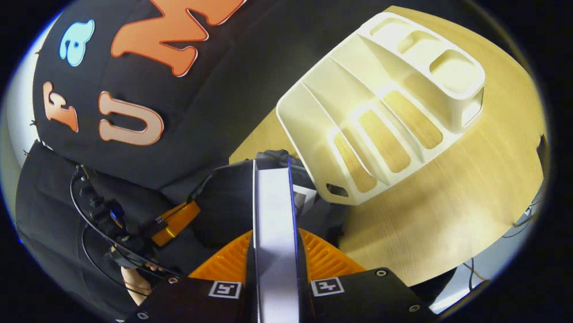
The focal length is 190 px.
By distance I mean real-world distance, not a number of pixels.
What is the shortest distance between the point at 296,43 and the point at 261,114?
348 millimetres

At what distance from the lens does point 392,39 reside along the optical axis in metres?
0.213

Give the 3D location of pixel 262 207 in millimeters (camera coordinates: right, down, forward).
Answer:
(-18, 41, 140)

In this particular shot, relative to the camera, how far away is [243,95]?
0.612 meters

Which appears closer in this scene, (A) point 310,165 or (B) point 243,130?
(A) point 310,165

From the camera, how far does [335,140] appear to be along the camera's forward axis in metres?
0.469

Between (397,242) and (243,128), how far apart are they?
70.6 centimetres

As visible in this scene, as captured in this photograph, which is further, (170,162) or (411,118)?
(170,162)

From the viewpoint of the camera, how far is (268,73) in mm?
559

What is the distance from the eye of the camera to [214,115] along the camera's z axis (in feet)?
2.108

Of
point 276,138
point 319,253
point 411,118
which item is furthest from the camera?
point 276,138

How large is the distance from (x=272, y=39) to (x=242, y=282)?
0.618 metres

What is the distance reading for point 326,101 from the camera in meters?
0.389

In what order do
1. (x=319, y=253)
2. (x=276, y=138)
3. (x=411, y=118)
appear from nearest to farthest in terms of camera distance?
(x=319, y=253), (x=411, y=118), (x=276, y=138)

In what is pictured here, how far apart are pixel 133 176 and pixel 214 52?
0.859 metres

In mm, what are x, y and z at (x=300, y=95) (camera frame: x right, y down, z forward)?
(32, -157, 368)

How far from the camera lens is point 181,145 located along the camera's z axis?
71.4 cm

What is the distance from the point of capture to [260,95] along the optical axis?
63.4 cm

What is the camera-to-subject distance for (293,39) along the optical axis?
1.536 ft

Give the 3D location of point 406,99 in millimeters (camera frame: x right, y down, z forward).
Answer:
(275, -153, 334)

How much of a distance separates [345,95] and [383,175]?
0.705ft

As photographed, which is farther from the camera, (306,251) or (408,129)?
(408,129)

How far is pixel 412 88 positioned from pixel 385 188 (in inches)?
9.38
